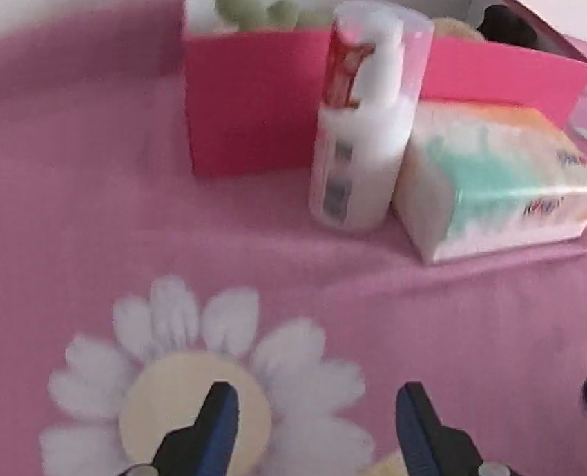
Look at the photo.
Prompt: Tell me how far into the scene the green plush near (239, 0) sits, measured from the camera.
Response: 24.0 centimeters

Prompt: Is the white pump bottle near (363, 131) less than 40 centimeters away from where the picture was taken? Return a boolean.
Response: True

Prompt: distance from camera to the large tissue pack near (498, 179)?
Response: 18.6 centimeters

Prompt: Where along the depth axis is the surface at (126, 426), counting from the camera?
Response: 14.9 centimeters

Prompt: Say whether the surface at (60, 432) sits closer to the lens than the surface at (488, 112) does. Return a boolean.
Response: True

